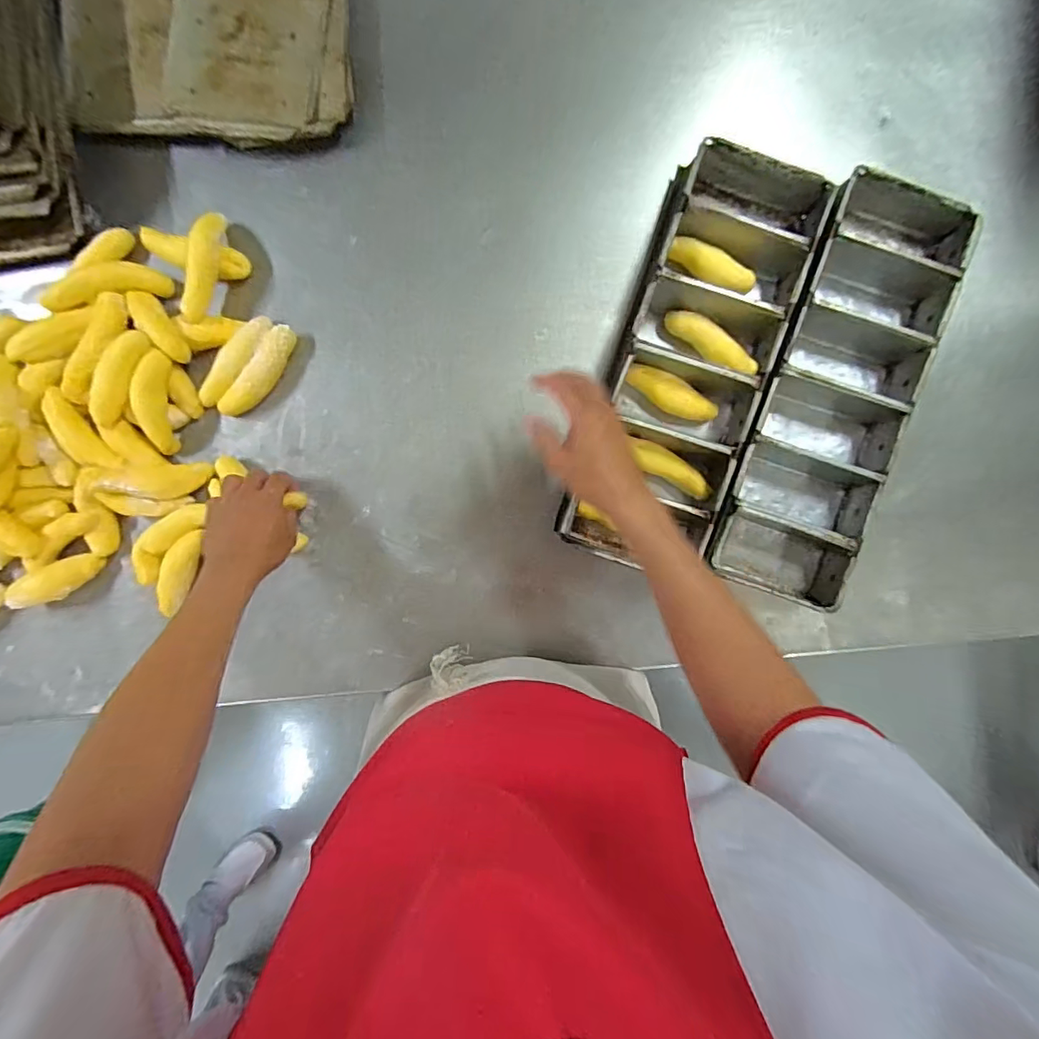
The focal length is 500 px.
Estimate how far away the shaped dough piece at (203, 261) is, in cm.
57.7
